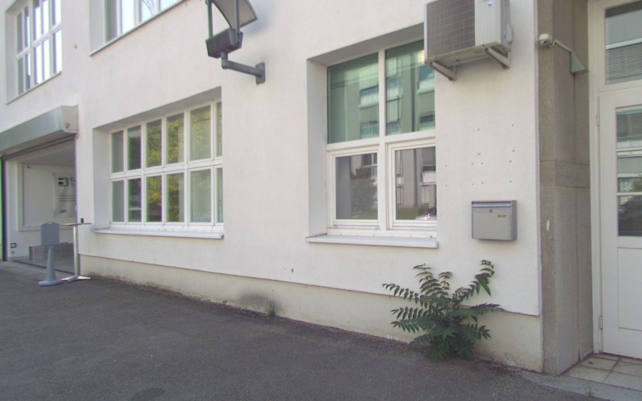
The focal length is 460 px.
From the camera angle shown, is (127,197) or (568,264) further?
(127,197)

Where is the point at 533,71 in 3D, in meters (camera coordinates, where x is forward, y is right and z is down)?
(3.60, 1.73, -1.02)

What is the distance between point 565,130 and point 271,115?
3.52 metres

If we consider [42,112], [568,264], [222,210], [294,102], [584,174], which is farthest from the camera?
[42,112]

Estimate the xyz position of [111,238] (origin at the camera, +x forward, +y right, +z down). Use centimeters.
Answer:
(931, -410, 73)

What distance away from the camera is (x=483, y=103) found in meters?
3.89

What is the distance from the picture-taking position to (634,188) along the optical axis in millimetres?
3803

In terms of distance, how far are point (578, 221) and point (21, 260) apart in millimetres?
16591

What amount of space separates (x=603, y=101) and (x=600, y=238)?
3.98 feet

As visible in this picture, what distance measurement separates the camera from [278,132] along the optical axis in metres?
5.79

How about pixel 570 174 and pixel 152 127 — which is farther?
pixel 152 127

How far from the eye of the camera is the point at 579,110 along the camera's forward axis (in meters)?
3.86

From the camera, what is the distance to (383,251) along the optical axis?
4.64m

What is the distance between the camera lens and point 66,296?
8.09m

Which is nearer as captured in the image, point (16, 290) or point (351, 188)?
point (351, 188)

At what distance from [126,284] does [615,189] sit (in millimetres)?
8175

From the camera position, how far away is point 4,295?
828cm

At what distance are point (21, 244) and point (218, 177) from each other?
448 inches

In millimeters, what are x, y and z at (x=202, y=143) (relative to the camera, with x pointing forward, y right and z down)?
(8274, -2090, -976)

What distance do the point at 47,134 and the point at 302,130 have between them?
8239mm

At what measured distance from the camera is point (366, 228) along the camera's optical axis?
5.26m

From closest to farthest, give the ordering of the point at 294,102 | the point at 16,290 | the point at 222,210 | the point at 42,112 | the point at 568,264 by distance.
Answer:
the point at 568,264 → the point at 294,102 → the point at 222,210 → the point at 16,290 → the point at 42,112

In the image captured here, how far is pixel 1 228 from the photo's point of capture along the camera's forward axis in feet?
49.6
